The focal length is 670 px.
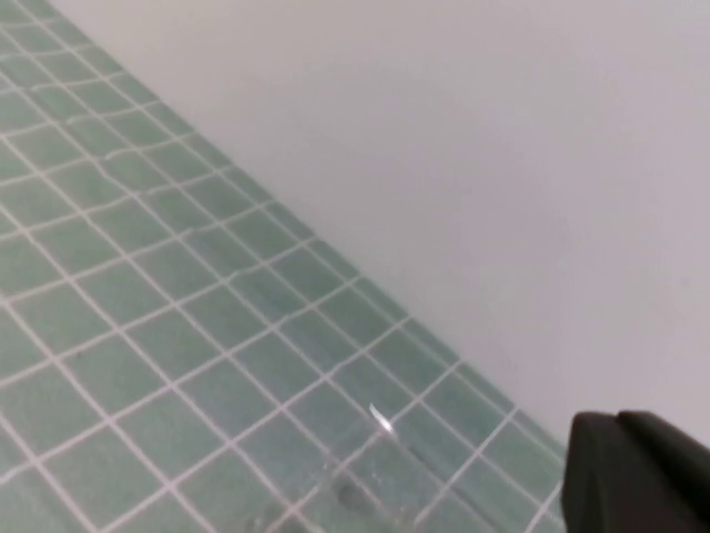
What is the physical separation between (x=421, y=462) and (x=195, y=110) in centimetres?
32.9

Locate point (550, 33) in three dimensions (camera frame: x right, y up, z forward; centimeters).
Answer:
(9.9, 12.4, 34.1)

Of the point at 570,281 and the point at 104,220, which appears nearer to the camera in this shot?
the point at 570,281

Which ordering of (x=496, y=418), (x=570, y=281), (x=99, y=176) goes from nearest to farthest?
(x=570, y=281) < (x=496, y=418) < (x=99, y=176)

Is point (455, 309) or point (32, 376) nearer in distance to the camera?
point (32, 376)

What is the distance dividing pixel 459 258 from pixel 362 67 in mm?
135

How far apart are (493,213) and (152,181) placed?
241mm

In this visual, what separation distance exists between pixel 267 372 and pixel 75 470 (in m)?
0.117

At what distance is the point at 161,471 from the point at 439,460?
156 millimetres

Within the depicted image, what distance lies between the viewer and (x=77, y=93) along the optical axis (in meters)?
0.524

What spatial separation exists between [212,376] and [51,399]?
82 millimetres

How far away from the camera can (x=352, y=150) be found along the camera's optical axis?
0.455 meters

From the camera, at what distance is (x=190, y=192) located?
0.486 metres

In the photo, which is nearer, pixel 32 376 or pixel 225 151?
pixel 32 376

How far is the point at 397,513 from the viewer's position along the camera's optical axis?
1.166 feet

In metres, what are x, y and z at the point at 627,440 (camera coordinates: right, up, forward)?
(0.041, -0.024, 0.102)

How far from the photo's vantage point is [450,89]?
0.388 m

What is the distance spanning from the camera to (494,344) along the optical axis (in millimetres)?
441

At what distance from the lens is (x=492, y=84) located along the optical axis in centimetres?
37.1

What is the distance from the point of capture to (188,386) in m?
0.368

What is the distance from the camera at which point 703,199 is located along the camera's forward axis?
324 mm

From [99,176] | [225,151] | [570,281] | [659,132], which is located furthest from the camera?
[225,151]

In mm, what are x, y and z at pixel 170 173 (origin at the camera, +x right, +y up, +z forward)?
(-133, 78, 494)
